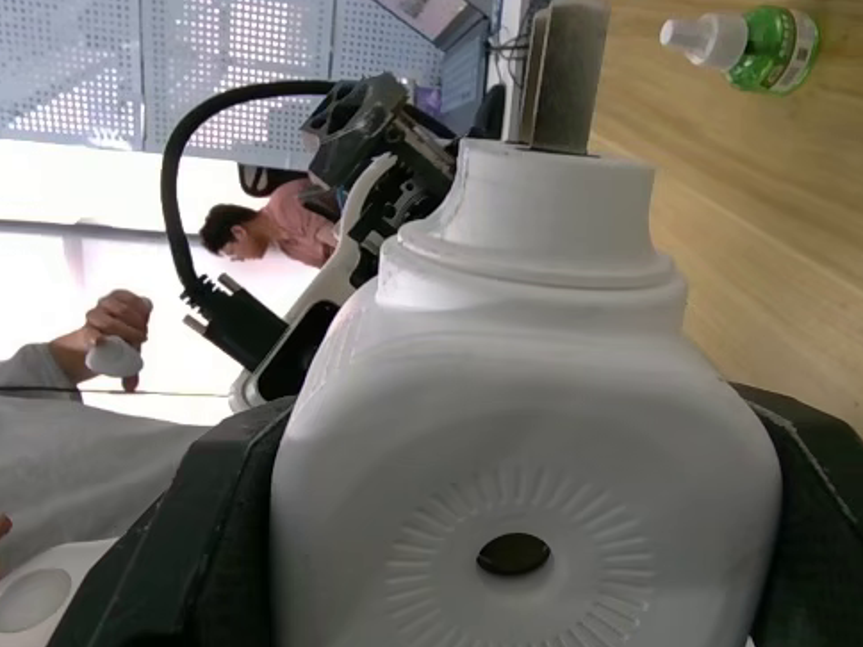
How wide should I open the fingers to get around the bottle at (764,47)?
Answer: 3.7 cm
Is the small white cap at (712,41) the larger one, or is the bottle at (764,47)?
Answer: The bottle
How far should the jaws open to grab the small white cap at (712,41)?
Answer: 2.6 cm
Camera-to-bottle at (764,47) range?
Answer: 37.5 cm
